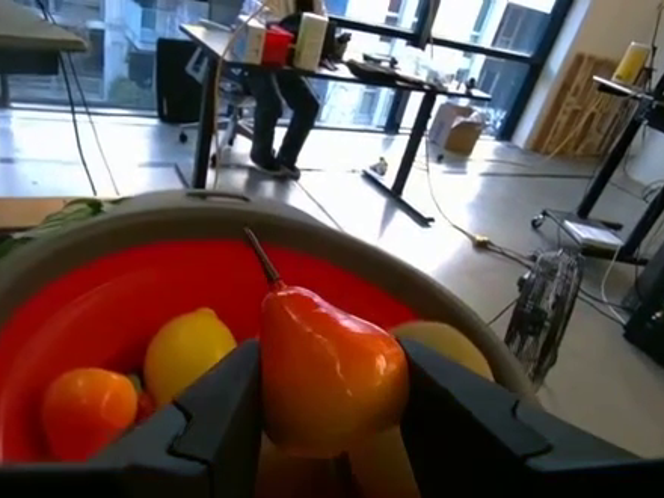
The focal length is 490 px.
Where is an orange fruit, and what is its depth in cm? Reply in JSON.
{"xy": [91, 411], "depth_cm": 17.0}
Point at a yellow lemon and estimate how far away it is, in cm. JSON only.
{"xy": [192, 350], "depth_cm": 21.7}
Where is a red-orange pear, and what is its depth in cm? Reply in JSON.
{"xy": [323, 370], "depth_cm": 8.9}
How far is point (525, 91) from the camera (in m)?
4.758
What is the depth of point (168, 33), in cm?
329.9
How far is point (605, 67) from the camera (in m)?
4.553
